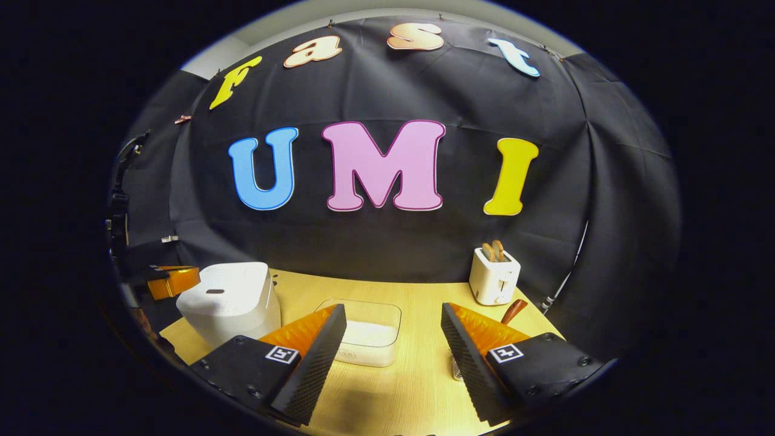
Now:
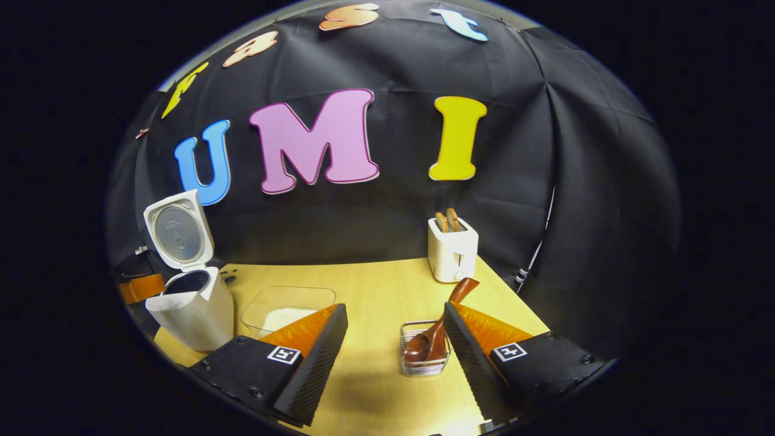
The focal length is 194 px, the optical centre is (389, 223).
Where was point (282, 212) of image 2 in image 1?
[342, 228]
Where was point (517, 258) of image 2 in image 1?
[547, 287]
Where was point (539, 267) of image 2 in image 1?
[565, 295]
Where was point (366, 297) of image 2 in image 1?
[413, 313]
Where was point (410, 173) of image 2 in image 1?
[467, 205]
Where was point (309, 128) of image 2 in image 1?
[383, 153]
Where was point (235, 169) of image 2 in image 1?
[301, 180]
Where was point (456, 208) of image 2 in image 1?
[502, 240]
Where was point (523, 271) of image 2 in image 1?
[549, 299]
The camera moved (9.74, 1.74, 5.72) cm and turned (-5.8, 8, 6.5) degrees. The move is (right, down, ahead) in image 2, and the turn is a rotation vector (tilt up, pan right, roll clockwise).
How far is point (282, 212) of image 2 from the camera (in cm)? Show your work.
In image 1: (342, 228)
Lens distortion: too large to triangulate
Depth ≈ 55.6 cm
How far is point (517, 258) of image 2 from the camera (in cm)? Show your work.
In image 1: (547, 287)
Lens distortion: too large to triangulate
Depth ≈ 64.1 cm
